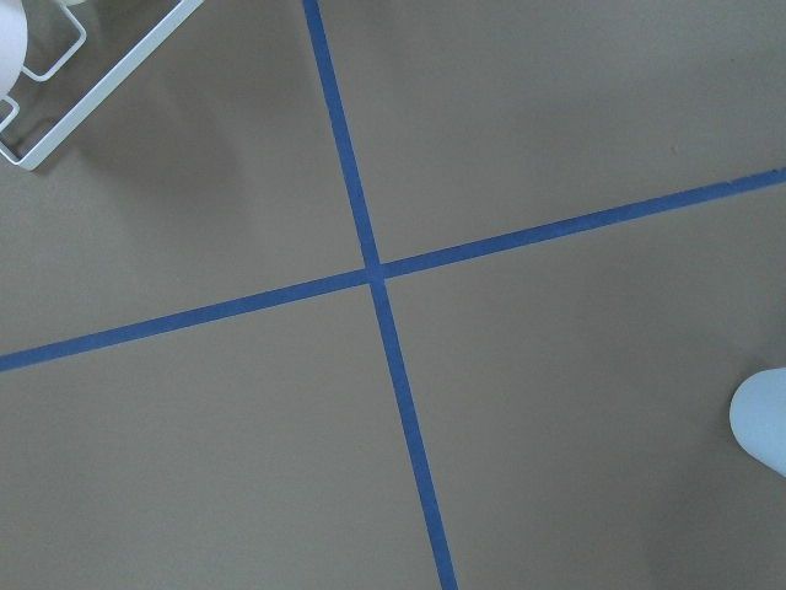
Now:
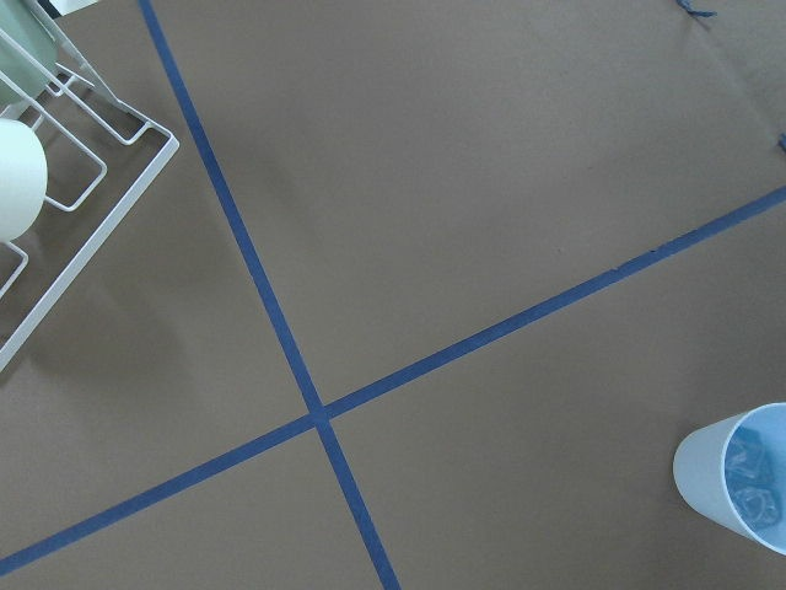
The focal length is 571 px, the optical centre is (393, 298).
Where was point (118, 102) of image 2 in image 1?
out of view
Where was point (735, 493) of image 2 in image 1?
out of view
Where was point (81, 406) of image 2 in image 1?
[128, 211]
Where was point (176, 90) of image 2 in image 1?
out of view
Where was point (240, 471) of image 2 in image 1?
[284, 311]
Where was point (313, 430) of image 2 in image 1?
[366, 287]
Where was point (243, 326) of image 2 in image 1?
[310, 161]
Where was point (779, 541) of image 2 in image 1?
out of view
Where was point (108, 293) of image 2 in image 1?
[169, 94]
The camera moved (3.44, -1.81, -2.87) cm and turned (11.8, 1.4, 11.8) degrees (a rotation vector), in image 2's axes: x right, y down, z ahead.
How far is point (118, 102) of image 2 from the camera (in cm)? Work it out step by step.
Same point in image 1: out of view, so can't triangulate
Estimated depth ≈ 44.1 cm
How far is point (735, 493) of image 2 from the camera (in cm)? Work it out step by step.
Same point in image 1: out of view, so can't triangulate
Estimated depth ≈ 34.9 cm
